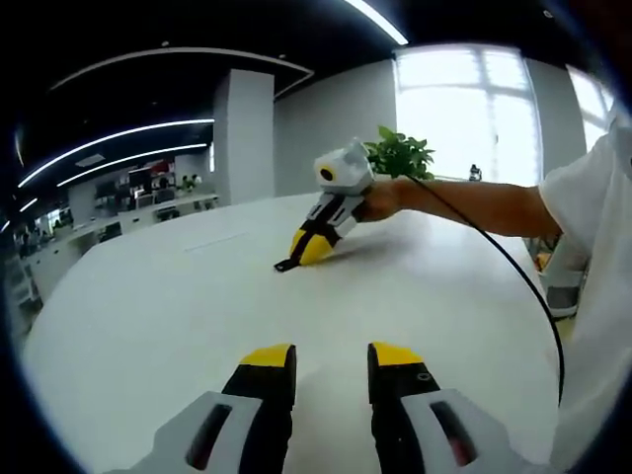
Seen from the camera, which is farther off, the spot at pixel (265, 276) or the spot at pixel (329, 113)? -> spot at pixel (329, 113)
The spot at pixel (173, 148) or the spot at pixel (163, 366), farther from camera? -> spot at pixel (173, 148)
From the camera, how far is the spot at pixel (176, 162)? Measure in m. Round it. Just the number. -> 4.01
